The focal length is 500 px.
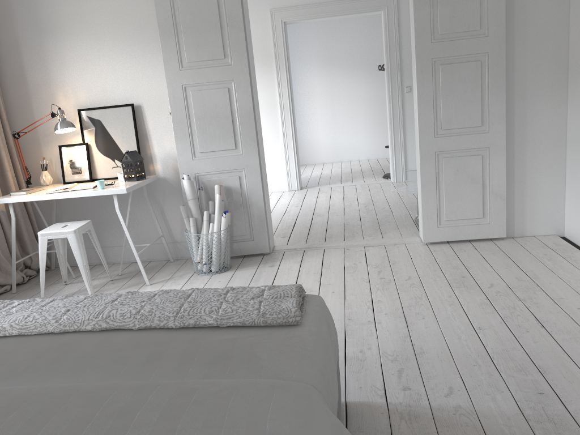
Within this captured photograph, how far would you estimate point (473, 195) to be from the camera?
13.3 feet

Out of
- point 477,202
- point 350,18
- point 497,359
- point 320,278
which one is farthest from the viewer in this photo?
point 350,18

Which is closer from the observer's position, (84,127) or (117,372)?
(117,372)

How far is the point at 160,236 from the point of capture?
14.3 feet

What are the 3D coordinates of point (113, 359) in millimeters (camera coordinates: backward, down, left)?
(-1569, 449, 551)

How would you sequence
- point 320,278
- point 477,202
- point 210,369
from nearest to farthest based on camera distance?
point 210,369 < point 320,278 < point 477,202

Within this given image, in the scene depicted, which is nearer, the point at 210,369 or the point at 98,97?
the point at 210,369

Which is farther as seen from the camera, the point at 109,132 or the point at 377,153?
the point at 377,153

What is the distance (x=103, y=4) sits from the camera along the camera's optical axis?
4.07 metres

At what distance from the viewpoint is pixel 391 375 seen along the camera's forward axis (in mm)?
2328

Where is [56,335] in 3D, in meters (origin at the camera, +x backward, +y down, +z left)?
(-1.78, 0.42, 0.83)

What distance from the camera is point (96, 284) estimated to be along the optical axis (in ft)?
13.3

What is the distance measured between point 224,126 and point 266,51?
3.24 meters

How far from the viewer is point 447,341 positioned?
259 cm

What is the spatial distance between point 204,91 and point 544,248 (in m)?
2.92

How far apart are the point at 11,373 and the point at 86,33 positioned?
3.36 meters

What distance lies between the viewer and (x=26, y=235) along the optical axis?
4.31 metres

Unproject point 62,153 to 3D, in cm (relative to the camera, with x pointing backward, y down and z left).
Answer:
(-430, -54, 195)

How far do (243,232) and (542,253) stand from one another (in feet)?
7.71

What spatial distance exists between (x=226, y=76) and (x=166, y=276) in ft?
5.53

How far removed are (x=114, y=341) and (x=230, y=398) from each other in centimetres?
61

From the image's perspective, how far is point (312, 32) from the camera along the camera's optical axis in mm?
9452

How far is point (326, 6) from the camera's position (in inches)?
264
